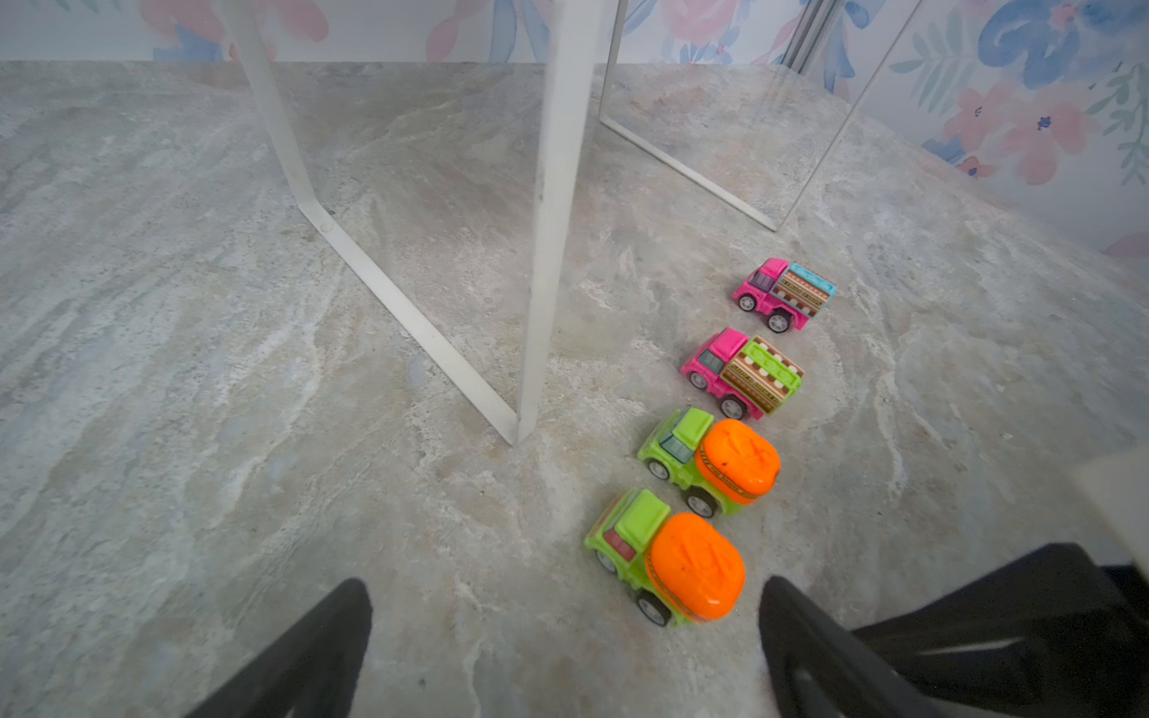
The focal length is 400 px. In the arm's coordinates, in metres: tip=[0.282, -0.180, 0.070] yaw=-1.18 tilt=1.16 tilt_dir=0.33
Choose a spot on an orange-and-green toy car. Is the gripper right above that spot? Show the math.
Orange-and-green toy car: at (684, 569)
Spot straight below the gripper: (536, 643)
Gap right in the image ~ 0.044 m
Gap up in the image ~ 0.014 m
Image right, in the arm's axes = (cos(yaw), sin(yaw)) = (cos(-1.18), sin(-1.18)) = (0.381, -0.925)
Image up, in the arm's axes = (-sin(yaw), cos(yaw)) = (0.925, 0.381)
Move = gap right * image right + gap up * image up = 0.044 * (0.381, -0.925) + 0.014 * (0.925, 0.381) = (0.030, -0.035) m
Goal = tip + move = (0.282, -0.180) + (0.030, -0.035) = (0.312, -0.215) m
Distance to move = sqrt(0.030**2 + (-0.035)**2) = 0.046 m
Lined up (within 0.02 m)? 0.046 >= 0.02, so no
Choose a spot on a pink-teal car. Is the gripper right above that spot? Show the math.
Pink-teal car: at (784, 290)
Spot straight below the gripper: (536, 643)
Gap right in the image ~ 0.143 m
Gap up in the image ~ 0.169 m
Image right, in the arm's axes = (cos(yaw), sin(yaw)) = (cos(-1.18), sin(-1.18)) = (0.381, -0.925)
Image up, in the arm's axes = (-sin(yaw), cos(yaw)) = (0.925, 0.381)
Move = gap right * image right + gap up * image up = 0.143 * (0.381, -0.925) + 0.169 * (0.925, 0.381) = (0.211, -0.068) m
Goal = tip + move = (0.282, -0.180) + (0.211, -0.068) = (0.493, -0.248) m
Distance to move = sqrt(0.211**2 + (-0.068)**2) = 0.222 m
Lined up (within 0.02 m)? 0.222 >= 0.02, so no
